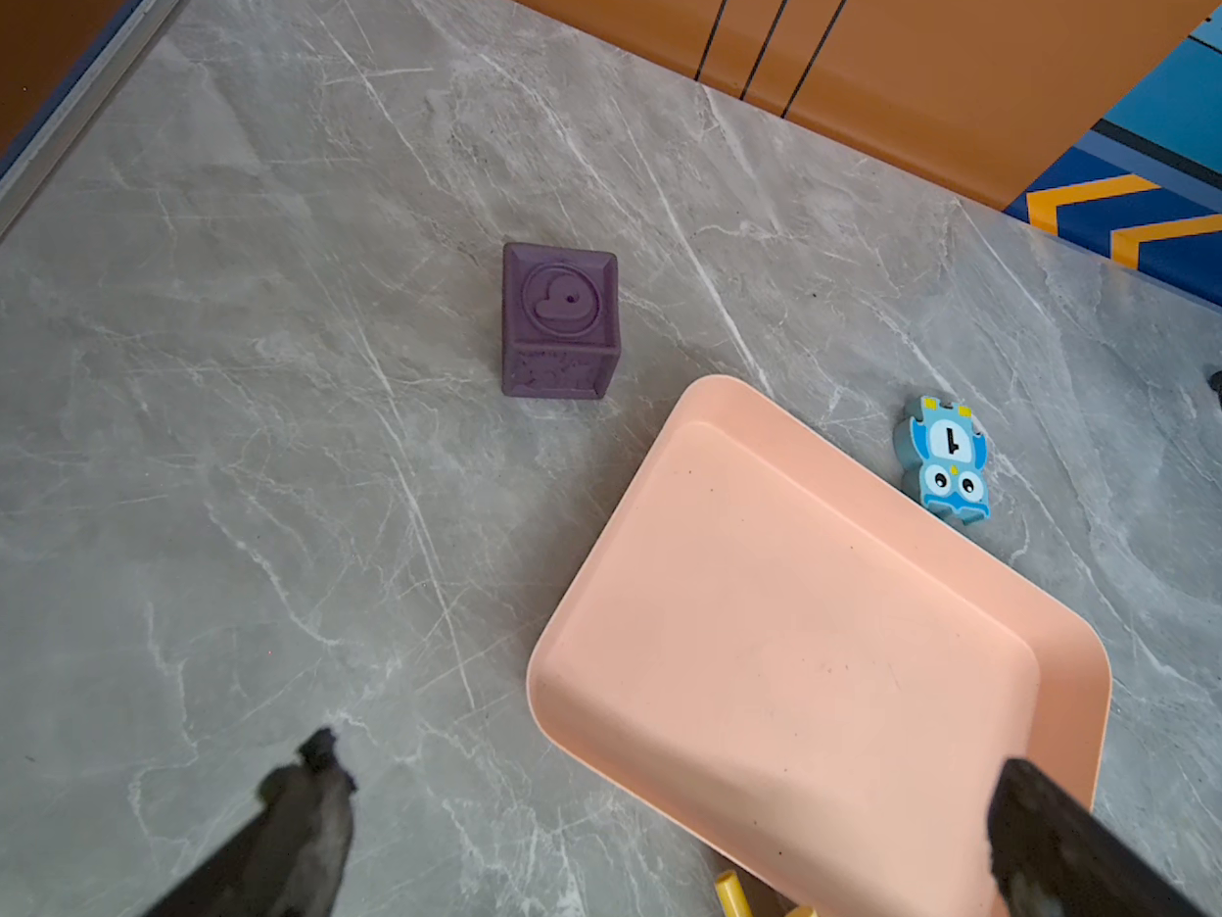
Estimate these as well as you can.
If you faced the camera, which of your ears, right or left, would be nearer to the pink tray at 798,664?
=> left
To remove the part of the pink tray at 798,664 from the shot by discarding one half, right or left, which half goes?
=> right
